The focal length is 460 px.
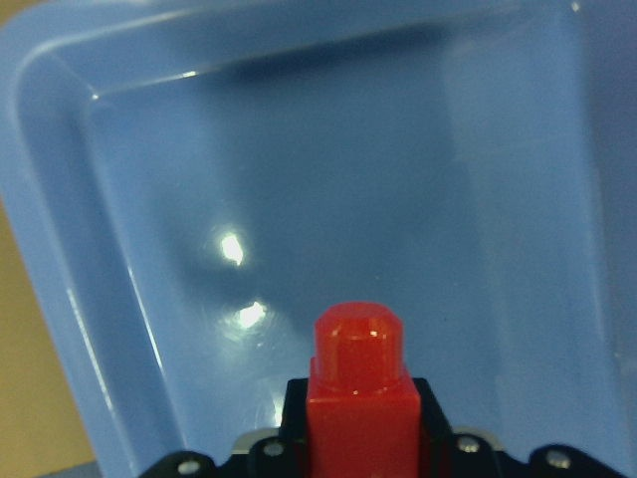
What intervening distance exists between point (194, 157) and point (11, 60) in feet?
0.22

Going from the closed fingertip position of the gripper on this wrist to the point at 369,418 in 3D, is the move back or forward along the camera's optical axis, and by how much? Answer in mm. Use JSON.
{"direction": "back", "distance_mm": 36}

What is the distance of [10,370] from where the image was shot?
19.7cm

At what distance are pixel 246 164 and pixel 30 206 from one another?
80 mm

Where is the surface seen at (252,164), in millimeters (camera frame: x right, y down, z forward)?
(-29, -32, 193)

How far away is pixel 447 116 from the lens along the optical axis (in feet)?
0.66

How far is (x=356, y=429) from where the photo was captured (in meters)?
0.12

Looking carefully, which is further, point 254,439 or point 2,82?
point 2,82

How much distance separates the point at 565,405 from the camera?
8.90 inches

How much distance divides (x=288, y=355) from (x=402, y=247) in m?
0.07

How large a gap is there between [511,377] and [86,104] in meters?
0.22

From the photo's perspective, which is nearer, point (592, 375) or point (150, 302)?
point (150, 302)

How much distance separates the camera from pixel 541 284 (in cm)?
21.6

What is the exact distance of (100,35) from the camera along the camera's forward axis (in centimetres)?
15.6

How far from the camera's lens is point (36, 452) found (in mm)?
204

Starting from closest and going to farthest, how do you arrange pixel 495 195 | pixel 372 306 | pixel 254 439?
pixel 254 439, pixel 372 306, pixel 495 195

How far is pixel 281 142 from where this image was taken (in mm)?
193

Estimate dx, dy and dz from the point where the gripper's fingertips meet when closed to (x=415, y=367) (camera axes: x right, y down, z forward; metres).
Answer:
(0.032, 0.002, 0.056)

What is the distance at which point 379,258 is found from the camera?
0.21m

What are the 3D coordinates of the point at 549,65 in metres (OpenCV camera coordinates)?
(0.100, -0.077, 0.202)

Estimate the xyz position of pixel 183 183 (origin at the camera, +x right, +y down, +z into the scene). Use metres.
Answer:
(-0.057, -0.024, 0.191)

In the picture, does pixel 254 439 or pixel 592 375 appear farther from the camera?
pixel 592 375

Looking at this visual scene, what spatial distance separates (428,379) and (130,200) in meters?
0.15

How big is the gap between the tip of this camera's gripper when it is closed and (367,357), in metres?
0.04

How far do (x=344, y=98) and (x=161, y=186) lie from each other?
8.4cm

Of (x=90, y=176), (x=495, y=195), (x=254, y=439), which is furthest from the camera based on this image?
(x=495, y=195)

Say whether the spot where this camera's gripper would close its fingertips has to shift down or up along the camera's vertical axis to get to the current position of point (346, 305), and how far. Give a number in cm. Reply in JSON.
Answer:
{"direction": "up", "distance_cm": 3.7}
